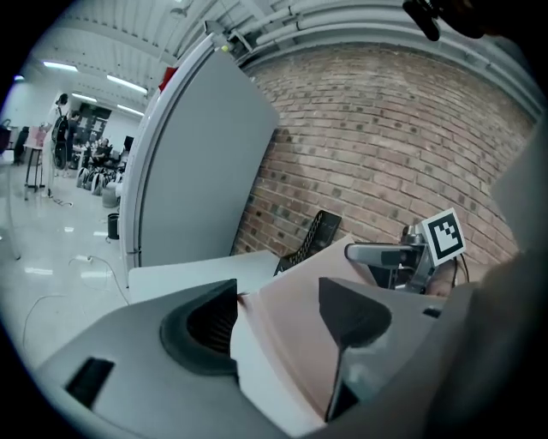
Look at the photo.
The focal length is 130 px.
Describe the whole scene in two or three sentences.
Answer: A wide fisheye view shows a gripper's dark-tipped fingers in the foreground, with a pale surface and a black object beyond them. A brick wall fills much of the background, and a metallic device with a black and white square marker is on the right. To the left of a tall grey panel, a bright room with a shiny floor, ceiling lights and assorted equipment stretches away.
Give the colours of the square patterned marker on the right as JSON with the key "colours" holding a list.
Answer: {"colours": ["black", "white"]}
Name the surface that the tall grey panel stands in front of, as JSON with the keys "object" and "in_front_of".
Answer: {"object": "tall grey panel", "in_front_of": "brick wall"}
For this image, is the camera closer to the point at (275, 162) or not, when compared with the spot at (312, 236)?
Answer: No
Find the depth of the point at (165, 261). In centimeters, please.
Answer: 44.2 cm
